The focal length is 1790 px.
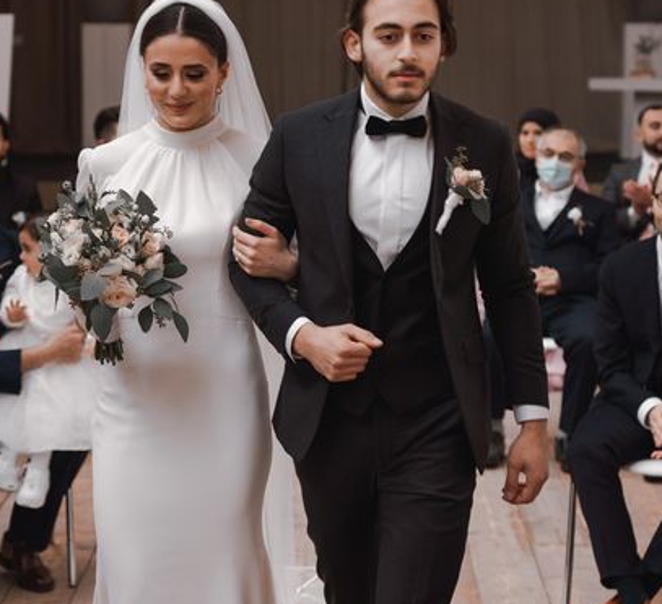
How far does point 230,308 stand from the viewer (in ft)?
12.1

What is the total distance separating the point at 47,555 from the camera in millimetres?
5785

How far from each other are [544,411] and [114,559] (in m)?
0.97

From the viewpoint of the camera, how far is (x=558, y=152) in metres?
7.47

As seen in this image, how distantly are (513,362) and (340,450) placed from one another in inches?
14.6

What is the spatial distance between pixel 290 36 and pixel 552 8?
2214mm

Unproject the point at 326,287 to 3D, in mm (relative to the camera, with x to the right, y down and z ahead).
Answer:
(-9, -27, 3311)

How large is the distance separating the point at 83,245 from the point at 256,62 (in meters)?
11.8

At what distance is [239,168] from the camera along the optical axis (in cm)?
376

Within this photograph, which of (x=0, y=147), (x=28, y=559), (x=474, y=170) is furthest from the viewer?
(x=0, y=147)

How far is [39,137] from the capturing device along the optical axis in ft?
49.1

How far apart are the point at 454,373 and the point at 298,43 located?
12.2 m

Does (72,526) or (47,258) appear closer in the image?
(47,258)

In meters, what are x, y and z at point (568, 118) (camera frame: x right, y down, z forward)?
(2.01, -1.55, 15.38)

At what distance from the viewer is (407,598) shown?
3266 millimetres

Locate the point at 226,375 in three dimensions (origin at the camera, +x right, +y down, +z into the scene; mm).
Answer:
(-215, 151, 3684)

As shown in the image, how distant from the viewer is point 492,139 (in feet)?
11.0

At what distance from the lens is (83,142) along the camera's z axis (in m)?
14.5

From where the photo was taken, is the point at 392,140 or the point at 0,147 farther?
the point at 0,147

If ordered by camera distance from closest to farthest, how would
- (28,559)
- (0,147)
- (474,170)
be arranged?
(474,170) < (28,559) < (0,147)

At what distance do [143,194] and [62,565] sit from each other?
243 cm

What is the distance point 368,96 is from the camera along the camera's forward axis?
334 centimetres

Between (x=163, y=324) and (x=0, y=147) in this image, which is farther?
(x=0, y=147)
